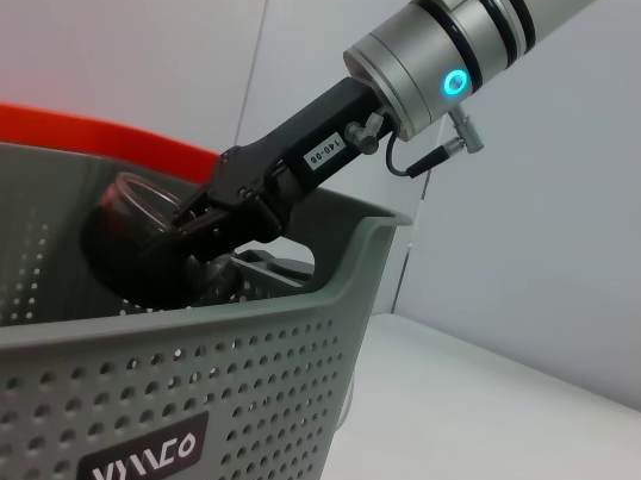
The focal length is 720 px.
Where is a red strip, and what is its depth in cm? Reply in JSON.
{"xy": [30, 126], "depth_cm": 45.6}
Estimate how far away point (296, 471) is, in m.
0.361
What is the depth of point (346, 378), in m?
0.383
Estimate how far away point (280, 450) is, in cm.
33.9
